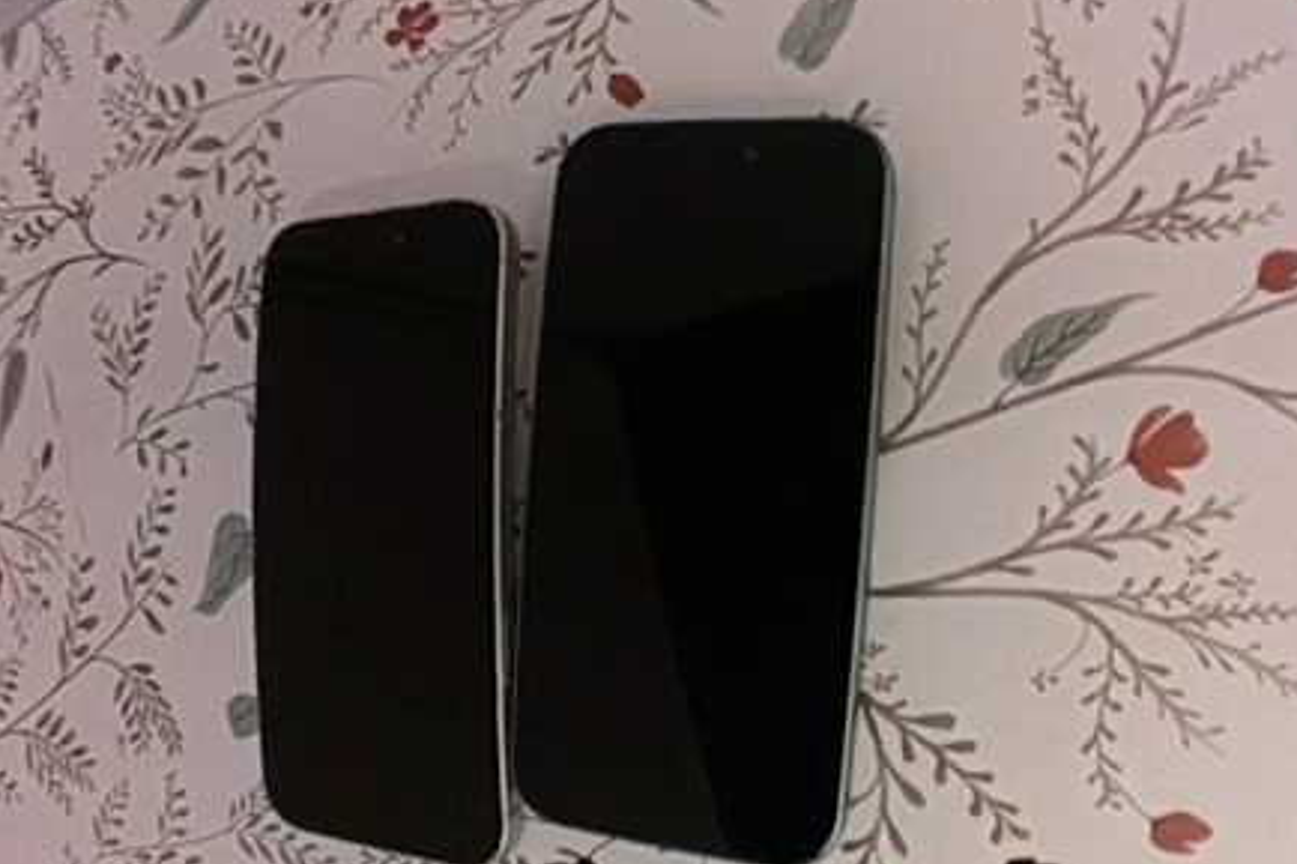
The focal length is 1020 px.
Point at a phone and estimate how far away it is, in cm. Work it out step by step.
Position in the image: (718, 252)
Edges: (674, 846), (725, 124)
Span in pixels = √((725 − 674)² + (846 − 124)²) = 724 px
Real span ≈ 14.4 cm
Depth = focal length × real span / span in pixels = 1020 × 14.4 / 724 = 20.3 cm
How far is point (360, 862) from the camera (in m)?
0.212
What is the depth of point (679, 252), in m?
0.198
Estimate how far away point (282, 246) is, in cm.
22.2
